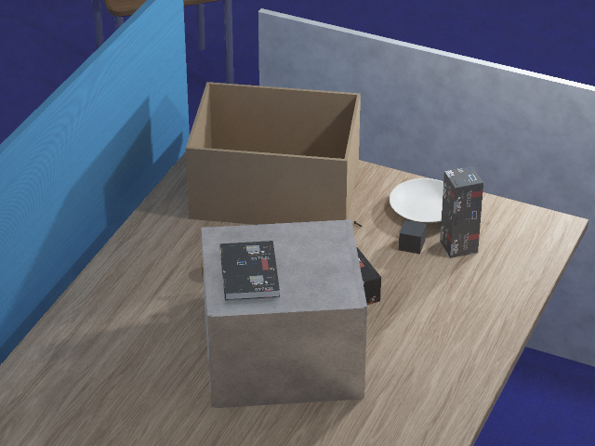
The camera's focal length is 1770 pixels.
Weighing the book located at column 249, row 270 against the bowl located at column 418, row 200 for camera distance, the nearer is the book.
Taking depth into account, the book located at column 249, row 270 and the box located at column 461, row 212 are 66 cm apart.
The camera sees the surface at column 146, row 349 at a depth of 409 cm.
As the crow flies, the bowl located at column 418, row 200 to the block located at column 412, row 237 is 22 cm.
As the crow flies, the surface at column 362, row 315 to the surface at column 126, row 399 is 58 cm.
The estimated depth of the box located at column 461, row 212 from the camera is 427 cm.
